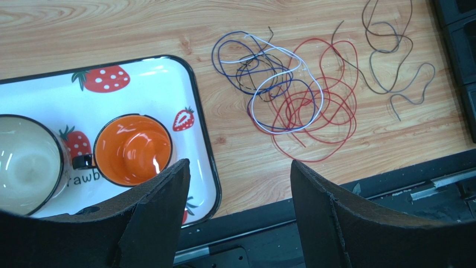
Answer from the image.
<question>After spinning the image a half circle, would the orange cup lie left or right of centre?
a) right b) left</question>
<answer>a</answer>
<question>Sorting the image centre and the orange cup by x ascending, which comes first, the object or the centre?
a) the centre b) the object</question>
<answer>b</answer>
